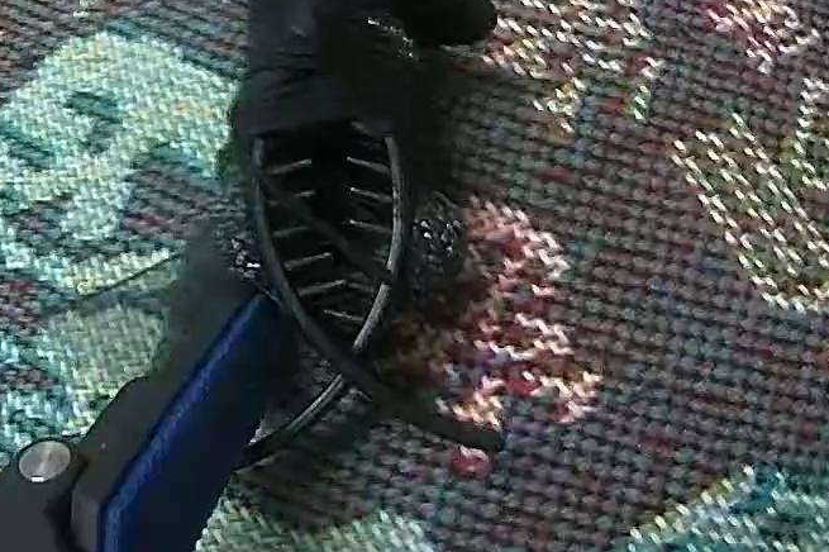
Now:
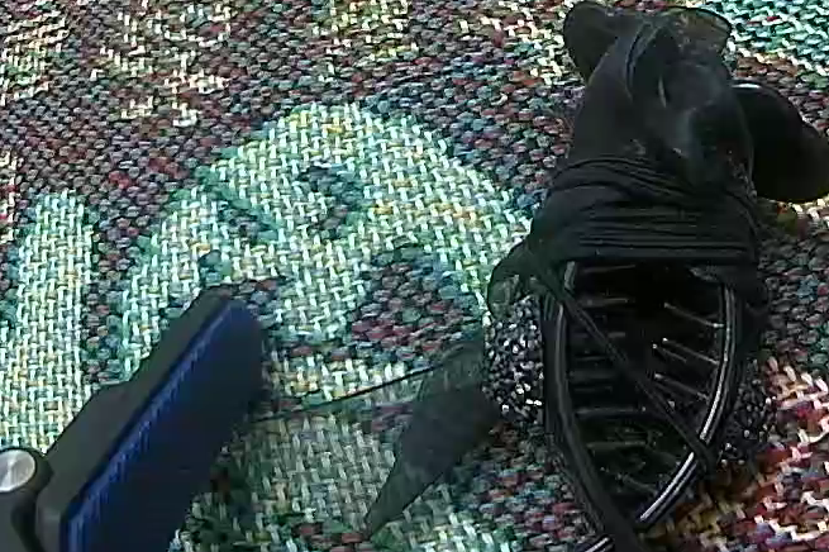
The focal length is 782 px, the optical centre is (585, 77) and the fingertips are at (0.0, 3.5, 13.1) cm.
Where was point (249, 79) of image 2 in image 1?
[20, 27]
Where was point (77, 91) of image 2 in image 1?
out of view
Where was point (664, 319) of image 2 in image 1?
[349, 172]
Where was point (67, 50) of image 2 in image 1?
out of view
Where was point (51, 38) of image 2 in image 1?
out of view
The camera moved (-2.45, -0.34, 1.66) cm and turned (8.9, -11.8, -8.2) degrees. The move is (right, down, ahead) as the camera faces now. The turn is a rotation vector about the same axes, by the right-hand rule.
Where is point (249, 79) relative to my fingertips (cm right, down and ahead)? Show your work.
Same point in image 1: (20, 27)
Lens distortion: too large to triangulate
Depth ≈ 13.8 cm
Right of the camera ≈ -6.3 cm
Down from the camera ≈ 0.0 cm
Offset = (right, down, depth) - fingertips = (-6.3, 0.0, 13.8) - (0.0, 3.5, 13.1) = (-6.3, -3.5, 0.7) cm
Is that point where the fingertips would close? no
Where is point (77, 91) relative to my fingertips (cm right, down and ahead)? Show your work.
Same point in image 1: out of view, so can't triangulate
Depth ≈ 13.6 cm
Right of the camera ≈ -10.4 cm
Down from the camera ≈ 0.3 cm
Offset = (right, down, depth) - fingertips = (-10.4, 0.3, 13.6) - (0.0, 3.5, 13.1) = (-10.4, -3.2, 0.5) cm
Is that point where the fingertips would close? no
